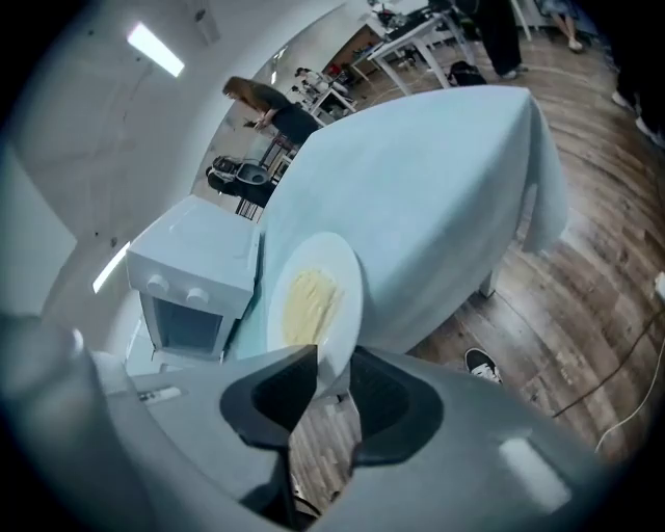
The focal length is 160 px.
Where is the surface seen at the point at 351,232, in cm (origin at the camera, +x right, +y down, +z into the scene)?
(1.5, -3.2, 13.6)

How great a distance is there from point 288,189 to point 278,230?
16.8 cm

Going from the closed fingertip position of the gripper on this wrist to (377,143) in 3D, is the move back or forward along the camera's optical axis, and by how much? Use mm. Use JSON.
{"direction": "forward", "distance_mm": 43}

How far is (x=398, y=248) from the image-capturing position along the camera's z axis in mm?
94

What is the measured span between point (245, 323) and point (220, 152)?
4.747 metres

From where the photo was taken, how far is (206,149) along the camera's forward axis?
2.328m

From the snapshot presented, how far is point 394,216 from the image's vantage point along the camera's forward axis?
0.343 feet

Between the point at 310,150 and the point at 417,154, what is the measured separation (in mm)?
456

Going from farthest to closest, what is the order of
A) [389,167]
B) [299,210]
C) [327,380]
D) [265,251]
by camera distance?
[265,251] → [299,210] → [389,167] → [327,380]

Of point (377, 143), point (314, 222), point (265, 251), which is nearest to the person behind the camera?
point (377, 143)

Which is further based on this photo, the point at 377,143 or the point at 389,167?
the point at 377,143

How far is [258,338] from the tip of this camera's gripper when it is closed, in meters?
0.201

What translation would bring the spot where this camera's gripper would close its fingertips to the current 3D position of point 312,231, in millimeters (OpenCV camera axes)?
(-22, -101, 93)

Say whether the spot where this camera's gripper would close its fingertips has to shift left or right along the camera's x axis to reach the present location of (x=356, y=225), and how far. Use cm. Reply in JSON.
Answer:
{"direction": "right", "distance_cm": 2.6}

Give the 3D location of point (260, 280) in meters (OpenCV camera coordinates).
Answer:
(-0.166, 0.027, 0.330)

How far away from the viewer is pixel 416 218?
90 mm

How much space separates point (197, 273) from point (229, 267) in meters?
0.061

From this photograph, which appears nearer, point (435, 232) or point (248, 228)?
point (435, 232)

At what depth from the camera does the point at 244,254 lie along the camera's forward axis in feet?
1.068

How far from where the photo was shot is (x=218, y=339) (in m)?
0.391

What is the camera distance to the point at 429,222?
0.082 metres

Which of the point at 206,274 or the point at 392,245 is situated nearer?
the point at 392,245

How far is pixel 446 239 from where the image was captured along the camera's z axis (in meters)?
0.080

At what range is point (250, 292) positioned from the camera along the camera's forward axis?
0.889 feet

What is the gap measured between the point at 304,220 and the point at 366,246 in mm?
146

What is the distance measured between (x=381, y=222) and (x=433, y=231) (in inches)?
1.60

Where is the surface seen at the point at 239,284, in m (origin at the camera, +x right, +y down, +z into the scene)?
(-0.173, 0.029, 0.259)
